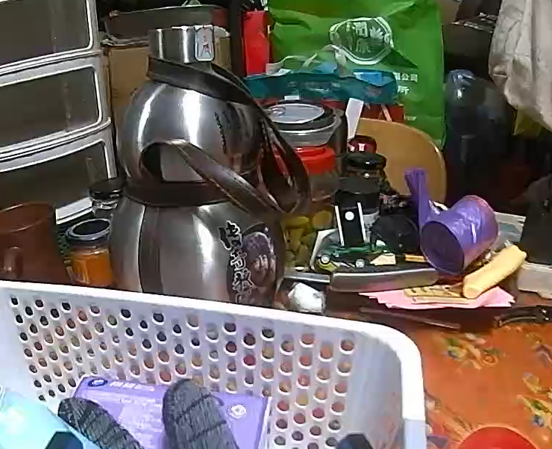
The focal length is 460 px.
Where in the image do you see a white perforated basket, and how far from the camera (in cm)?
[409,404], 19.2 cm

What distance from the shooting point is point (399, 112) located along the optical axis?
94.1 cm

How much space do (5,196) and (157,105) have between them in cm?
26.5

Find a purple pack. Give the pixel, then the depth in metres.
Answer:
(133, 404), 0.237 metres

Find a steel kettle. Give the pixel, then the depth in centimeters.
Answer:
[201, 208], 36.0 centimeters

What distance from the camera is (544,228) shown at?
1.676 feet

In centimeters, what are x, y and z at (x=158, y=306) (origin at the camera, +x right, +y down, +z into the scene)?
(-7.1, 4.9, 26.8)

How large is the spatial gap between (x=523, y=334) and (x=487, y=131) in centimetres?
64.7

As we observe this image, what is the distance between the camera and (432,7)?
0.90 m

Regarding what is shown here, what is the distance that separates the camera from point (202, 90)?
34.4 cm

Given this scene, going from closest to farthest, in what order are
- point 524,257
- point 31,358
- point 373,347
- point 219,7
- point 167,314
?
point 373,347 < point 167,314 < point 31,358 < point 524,257 < point 219,7

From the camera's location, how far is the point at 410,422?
0.593 feet

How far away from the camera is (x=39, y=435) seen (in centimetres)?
16.8

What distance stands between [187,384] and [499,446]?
10.62 inches

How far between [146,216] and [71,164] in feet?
0.77

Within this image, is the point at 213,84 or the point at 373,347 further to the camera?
the point at 213,84

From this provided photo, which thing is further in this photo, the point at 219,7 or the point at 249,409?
the point at 219,7

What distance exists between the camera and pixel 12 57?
443 millimetres

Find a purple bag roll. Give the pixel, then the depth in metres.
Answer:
(461, 231), 0.481 metres

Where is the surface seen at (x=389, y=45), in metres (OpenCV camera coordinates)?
(0.241, -0.380, 0.892)

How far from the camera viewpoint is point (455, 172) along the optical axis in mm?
997
